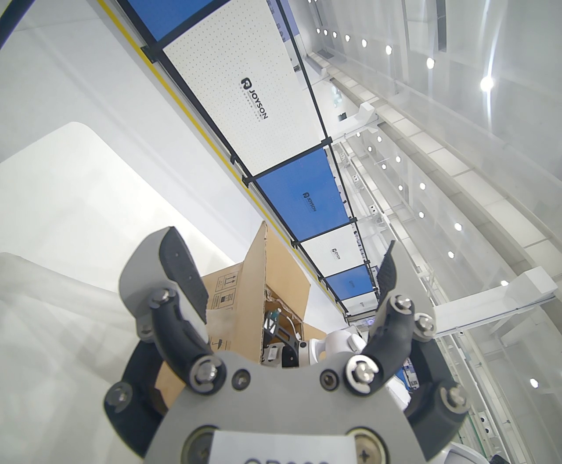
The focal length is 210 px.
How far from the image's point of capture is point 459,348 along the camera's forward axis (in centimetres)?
682.4

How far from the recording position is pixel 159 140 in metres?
1.46

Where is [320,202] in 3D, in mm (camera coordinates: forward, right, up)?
(2975, 468, 412)

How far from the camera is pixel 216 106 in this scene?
202.8cm

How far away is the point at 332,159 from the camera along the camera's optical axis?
2.53 meters

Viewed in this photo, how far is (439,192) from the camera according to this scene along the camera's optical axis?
7.16 m

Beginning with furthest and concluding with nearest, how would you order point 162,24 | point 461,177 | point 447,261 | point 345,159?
point 345,159 → point 447,261 → point 461,177 → point 162,24

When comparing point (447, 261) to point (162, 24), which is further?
point (447, 261)

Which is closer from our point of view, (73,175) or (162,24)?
(73,175)

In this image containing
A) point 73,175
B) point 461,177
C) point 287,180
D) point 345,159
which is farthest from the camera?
point 345,159

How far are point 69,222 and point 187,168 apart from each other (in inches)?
59.91

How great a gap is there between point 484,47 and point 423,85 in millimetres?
2389

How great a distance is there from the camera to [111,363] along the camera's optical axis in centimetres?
28.5

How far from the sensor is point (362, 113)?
867.1 cm

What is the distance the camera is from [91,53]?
1124 mm

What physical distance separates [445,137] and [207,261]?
30.212 feet

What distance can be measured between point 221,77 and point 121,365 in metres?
2.27

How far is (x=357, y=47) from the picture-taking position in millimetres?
9649

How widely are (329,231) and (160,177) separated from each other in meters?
2.58

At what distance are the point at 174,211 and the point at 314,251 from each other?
3334mm

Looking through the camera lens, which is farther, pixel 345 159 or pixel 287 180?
pixel 345 159

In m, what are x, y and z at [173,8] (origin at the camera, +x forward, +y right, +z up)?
(1.485, -0.891, 1.738)

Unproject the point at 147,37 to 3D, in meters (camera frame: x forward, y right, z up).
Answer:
(1.597, -1.163, 1.605)
